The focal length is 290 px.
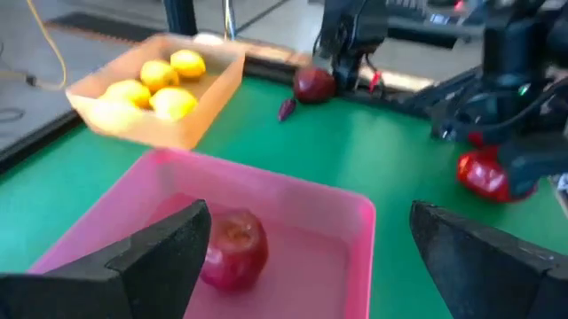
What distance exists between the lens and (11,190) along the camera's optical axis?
1.158 ft

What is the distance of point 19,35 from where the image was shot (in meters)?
2.88

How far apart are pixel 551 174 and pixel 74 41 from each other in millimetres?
3836

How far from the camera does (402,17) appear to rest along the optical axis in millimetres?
854

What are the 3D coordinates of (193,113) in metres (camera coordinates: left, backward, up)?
(0.130, -0.403, 0.069)

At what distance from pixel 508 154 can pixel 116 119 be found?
478 millimetres

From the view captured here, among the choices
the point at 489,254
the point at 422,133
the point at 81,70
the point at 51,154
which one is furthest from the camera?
the point at 81,70

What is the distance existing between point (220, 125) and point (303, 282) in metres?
0.30

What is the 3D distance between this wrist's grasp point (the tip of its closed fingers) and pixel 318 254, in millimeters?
224

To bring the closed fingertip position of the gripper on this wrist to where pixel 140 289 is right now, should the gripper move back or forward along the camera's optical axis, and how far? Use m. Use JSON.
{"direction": "back", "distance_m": 0.046}

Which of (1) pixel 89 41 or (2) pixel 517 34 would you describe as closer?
(2) pixel 517 34

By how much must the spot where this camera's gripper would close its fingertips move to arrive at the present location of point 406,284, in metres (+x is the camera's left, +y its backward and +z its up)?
(-0.116, -0.192, -0.110)

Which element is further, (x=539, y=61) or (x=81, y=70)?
(x=81, y=70)

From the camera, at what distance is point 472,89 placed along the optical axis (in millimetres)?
333

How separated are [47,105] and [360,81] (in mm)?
2386

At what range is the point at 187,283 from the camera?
0.09 meters

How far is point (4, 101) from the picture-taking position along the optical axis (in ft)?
6.71

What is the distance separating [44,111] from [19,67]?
84.4cm

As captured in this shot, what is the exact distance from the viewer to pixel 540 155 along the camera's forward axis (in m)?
0.27

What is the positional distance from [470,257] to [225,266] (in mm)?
187

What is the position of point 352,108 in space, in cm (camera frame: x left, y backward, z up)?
(-12.9, -55.8, 10.5)

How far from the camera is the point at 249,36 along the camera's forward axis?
308.9cm

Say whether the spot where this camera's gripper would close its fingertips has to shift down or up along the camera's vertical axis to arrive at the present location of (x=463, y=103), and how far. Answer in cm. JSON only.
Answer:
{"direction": "up", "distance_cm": 8.7}

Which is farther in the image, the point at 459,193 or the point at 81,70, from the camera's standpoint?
the point at 81,70

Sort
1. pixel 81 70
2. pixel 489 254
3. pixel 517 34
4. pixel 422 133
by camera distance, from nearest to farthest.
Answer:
pixel 489 254 < pixel 517 34 < pixel 422 133 < pixel 81 70

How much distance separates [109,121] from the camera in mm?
410

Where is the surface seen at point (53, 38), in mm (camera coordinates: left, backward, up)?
(2396, -2927, 1280)
